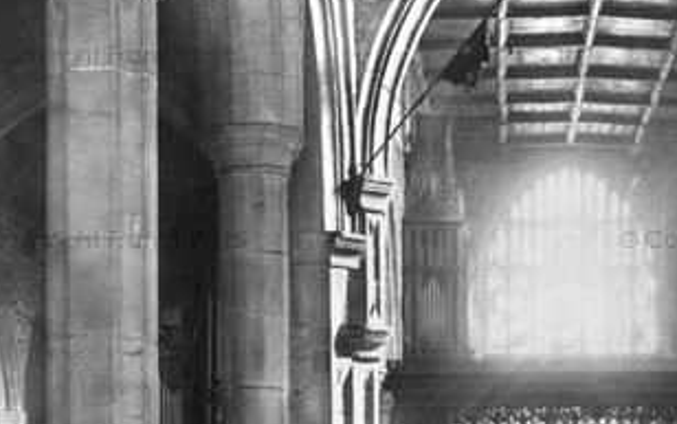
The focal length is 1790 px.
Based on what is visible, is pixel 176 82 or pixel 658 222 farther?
pixel 658 222

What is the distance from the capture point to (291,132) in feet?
44.9

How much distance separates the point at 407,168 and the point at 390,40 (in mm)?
16943

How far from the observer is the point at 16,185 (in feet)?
79.7

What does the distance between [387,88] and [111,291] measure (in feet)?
37.6

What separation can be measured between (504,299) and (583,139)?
448 centimetres

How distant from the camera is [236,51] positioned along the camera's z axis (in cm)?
1369

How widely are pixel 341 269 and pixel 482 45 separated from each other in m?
4.63

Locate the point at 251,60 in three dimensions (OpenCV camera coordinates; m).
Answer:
(-0.66, -1.15, 13.66)

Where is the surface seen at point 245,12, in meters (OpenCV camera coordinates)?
(-0.71, -1.53, 13.75)

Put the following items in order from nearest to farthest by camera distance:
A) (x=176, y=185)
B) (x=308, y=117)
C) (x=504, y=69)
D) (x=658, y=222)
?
(x=308, y=117) < (x=176, y=185) < (x=504, y=69) < (x=658, y=222)

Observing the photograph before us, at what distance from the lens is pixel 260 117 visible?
13580mm

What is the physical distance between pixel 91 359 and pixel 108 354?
0.09 m

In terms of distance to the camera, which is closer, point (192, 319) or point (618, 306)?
point (192, 319)

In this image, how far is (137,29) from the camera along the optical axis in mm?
9046

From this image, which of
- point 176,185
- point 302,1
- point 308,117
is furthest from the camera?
point 176,185

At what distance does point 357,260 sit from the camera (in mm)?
17417

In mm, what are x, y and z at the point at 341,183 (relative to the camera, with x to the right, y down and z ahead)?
(34, -289, 18097)

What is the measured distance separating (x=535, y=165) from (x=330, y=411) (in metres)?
26.1

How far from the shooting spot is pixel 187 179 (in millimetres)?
24419

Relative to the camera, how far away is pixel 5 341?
82.5 ft

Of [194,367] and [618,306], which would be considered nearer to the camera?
[194,367]

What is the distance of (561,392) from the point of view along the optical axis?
29536 mm
